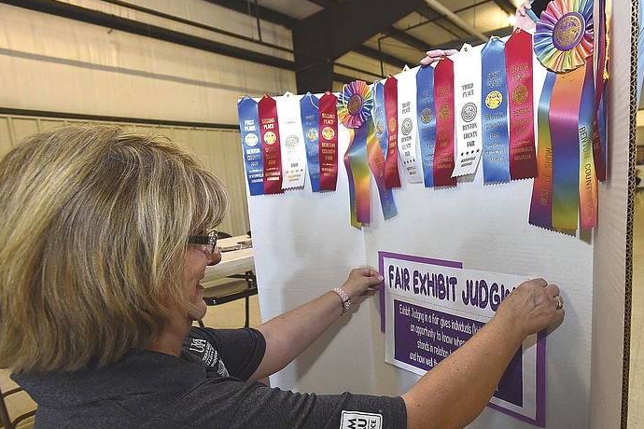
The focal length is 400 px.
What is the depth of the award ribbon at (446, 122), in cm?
88.4
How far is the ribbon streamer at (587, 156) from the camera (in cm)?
65.2
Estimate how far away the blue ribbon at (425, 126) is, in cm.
91.6
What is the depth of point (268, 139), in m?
1.17
